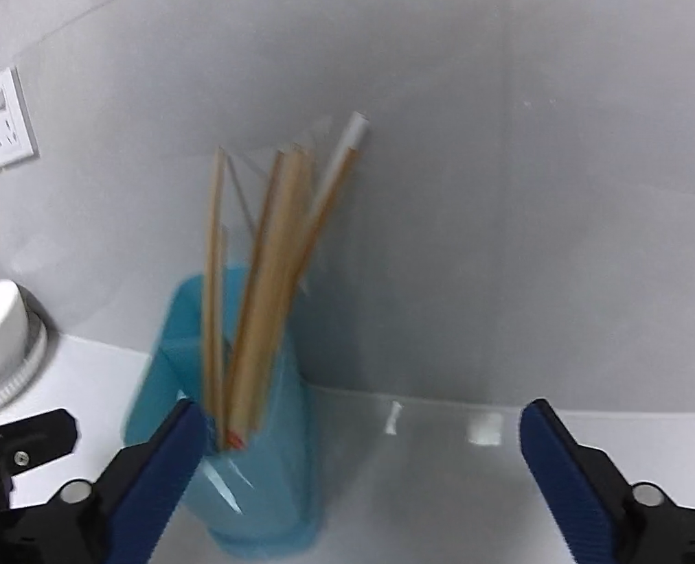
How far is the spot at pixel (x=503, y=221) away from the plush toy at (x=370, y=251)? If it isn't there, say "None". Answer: None
Point to the holder, then give the depth in cm. If it isn't there, say "None". Answer: (x=254, y=464), 18.4 centimeters
